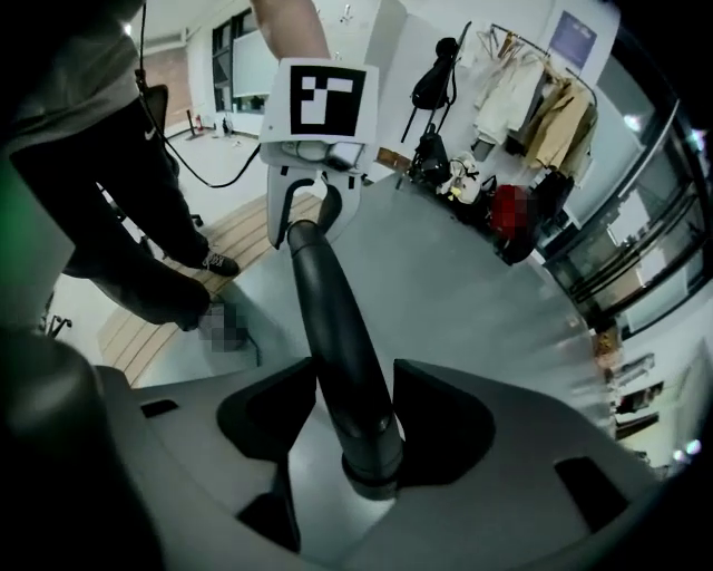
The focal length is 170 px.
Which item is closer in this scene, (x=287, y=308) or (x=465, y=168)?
(x=287, y=308)

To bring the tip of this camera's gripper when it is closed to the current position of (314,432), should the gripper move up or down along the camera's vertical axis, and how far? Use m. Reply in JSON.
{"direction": "down", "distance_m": 0.437}

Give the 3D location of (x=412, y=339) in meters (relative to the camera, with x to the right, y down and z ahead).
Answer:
(0.255, 0.260, 0.668)

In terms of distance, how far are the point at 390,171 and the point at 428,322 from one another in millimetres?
1560

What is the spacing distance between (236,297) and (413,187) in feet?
5.346

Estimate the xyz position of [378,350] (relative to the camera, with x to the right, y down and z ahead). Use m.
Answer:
(0.099, 0.280, 0.617)

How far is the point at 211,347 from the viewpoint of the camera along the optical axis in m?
0.478

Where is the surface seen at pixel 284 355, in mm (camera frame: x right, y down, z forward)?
(-236, 269, 536)

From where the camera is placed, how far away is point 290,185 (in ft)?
0.539

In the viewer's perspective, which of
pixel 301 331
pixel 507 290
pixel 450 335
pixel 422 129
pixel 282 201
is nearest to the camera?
pixel 282 201

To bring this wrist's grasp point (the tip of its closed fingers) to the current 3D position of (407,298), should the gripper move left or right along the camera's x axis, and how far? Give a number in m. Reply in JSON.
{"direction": "right", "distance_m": 0.266}

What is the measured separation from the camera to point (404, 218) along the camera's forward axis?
1127mm

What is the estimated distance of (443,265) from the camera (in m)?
0.959

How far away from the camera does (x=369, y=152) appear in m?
1.619

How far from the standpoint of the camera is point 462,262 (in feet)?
3.371

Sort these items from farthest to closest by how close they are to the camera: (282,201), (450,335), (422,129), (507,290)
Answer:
(422,129)
(507,290)
(450,335)
(282,201)

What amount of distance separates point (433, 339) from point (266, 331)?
2.275 ft

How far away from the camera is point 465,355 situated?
0.675 meters

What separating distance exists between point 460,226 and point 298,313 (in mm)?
1444

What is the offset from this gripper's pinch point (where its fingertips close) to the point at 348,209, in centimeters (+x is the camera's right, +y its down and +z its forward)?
(0.2, -13.6, 8.8)

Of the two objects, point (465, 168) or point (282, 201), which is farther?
point (465, 168)

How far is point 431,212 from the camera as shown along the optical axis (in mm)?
1275

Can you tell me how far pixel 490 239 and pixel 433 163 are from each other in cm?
90.6

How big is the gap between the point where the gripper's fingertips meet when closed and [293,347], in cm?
53.0

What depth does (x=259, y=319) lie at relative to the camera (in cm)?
58.0

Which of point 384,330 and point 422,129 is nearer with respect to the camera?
point 384,330

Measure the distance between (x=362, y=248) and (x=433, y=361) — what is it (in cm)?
64.1
